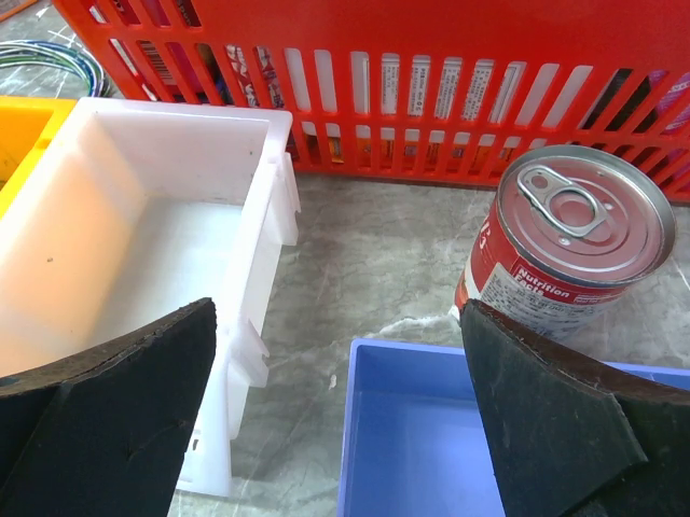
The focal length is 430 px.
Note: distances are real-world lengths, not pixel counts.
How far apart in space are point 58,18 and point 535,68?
18.17 inches

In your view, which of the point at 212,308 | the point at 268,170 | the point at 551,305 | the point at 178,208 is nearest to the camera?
the point at 212,308

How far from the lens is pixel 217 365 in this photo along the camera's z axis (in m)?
0.158

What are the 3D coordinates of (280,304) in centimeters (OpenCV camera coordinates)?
(-4.3, 2.9, 25.4)

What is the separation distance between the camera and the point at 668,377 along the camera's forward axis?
0.532 feet

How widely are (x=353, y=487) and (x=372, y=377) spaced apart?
53 millimetres

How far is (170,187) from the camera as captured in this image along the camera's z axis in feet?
0.910

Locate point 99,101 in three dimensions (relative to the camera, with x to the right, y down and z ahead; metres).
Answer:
(-0.140, -0.085, 0.232)

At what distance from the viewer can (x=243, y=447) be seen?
0.214 metres

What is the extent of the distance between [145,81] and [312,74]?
99 mm

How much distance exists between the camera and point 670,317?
0.810 feet

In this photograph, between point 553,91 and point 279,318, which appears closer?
point 553,91

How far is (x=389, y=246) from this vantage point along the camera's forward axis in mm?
274

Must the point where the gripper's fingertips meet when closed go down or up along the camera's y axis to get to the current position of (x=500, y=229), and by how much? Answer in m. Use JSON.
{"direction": "up", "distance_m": 0.029}

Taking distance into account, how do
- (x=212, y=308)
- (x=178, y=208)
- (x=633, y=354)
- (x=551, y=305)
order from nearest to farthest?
(x=212, y=308) → (x=551, y=305) → (x=633, y=354) → (x=178, y=208)

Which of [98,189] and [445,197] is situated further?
[445,197]

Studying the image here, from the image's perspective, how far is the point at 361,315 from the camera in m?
0.250

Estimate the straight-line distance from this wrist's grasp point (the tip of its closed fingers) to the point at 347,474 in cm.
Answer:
5.7

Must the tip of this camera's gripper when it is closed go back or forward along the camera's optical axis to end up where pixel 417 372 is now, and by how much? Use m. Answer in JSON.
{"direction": "forward", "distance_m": 0.037}

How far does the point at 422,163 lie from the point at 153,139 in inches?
6.33

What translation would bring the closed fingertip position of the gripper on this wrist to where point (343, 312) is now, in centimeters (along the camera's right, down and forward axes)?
(0.0, 1.5, 10.2)

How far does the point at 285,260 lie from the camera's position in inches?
10.60

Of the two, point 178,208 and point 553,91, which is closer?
point 553,91

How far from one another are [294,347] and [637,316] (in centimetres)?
20.2

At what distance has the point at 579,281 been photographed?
0.154 metres

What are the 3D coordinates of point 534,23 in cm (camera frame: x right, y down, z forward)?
(7.7, -9.9, 17.7)

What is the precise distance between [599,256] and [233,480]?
193mm
